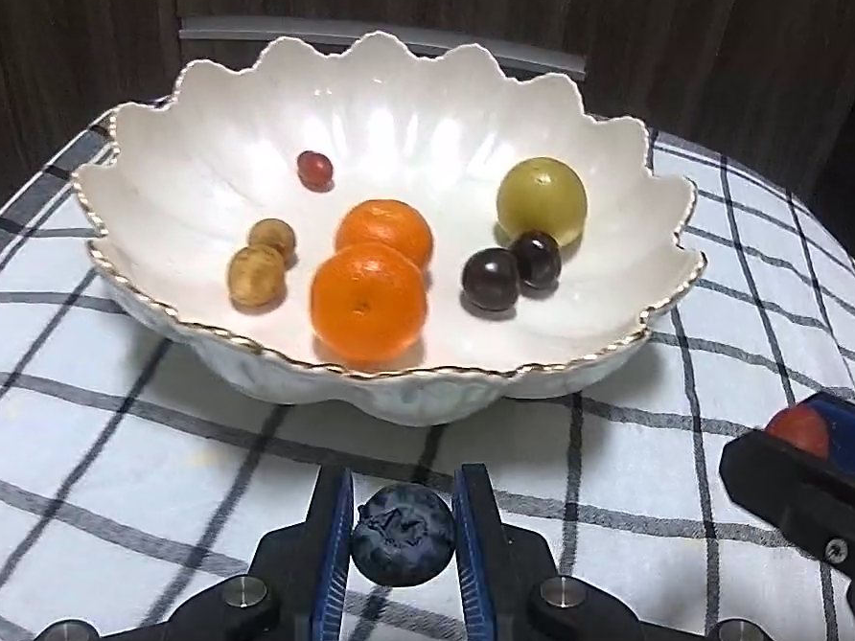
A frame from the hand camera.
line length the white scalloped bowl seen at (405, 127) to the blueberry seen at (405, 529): 29.6 cm.
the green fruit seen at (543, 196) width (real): 4.5 cm.
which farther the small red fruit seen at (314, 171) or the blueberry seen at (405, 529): The small red fruit.
